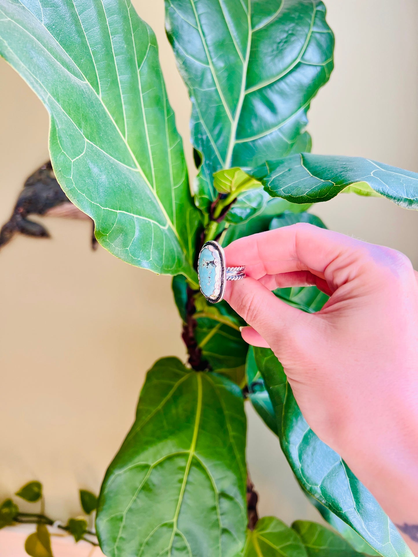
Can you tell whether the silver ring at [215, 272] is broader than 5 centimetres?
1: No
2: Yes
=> 1
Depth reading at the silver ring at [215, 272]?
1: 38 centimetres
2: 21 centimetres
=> 2
